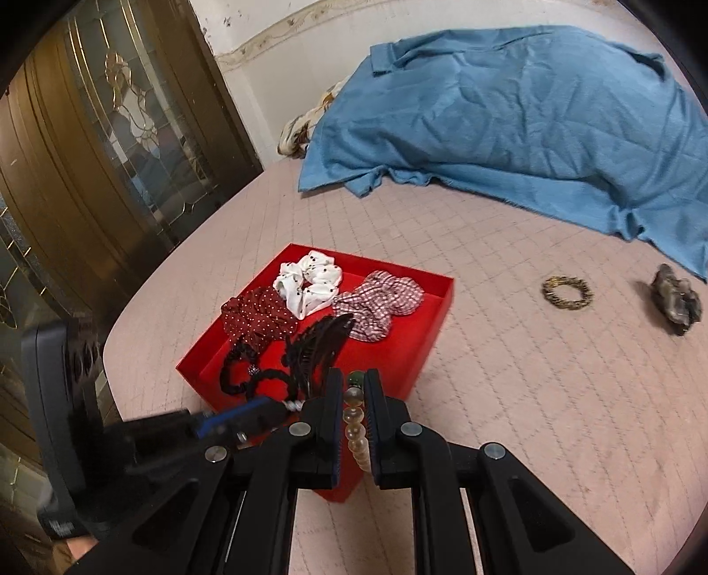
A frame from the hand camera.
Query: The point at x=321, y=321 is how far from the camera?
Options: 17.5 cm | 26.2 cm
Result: 26.2 cm
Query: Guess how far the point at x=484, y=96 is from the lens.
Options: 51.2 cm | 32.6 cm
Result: 32.6 cm
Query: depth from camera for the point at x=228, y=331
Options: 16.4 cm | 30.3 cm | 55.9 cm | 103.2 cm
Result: 30.3 cm
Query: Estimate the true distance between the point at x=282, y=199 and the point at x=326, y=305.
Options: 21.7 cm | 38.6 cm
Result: 38.6 cm
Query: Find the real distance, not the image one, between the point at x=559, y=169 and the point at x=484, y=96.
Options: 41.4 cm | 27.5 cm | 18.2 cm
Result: 18.2 cm
